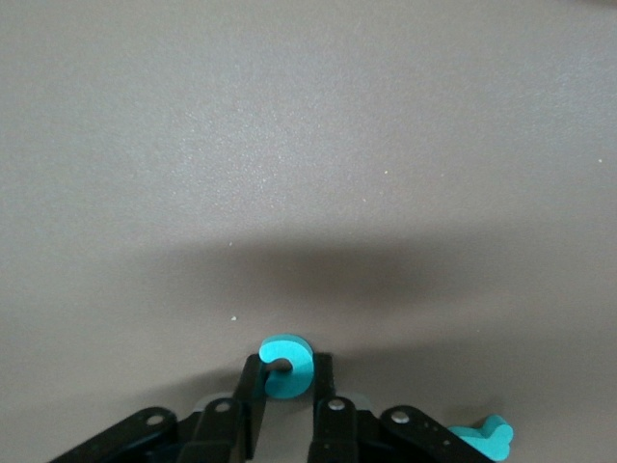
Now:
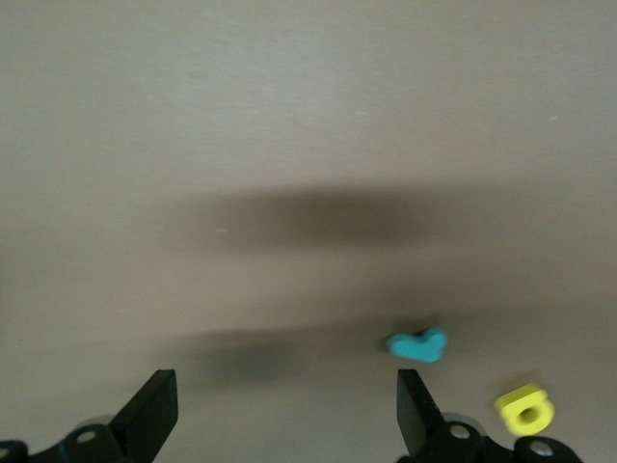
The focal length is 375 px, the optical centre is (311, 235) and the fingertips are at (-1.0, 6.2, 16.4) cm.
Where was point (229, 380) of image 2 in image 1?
out of view
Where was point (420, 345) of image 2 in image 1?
[484, 441]
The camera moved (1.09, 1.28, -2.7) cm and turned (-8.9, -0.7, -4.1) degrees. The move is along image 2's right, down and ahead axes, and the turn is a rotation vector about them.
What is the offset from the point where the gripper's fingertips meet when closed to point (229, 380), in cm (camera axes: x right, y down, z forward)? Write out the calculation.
Match in image 1: out of view, so can't triangulate
Depth by eye ≈ 20.3 cm
Right of the camera = (x - centre x) * depth / focal length = (229 - 311) * 20.3 / 375 = -4.4 cm
Down from the camera = (y - centre y) * depth / focal length = (380 - 235) * 20.3 / 375 = 7.8 cm
From the fingertips = (right, down, depth) - fingertips = (-4.4, 7.8, 20.3) - (-1.0, 6.2, 16.4) = (-3.4, 1.6, 3.9) cm
Between the fingers? no
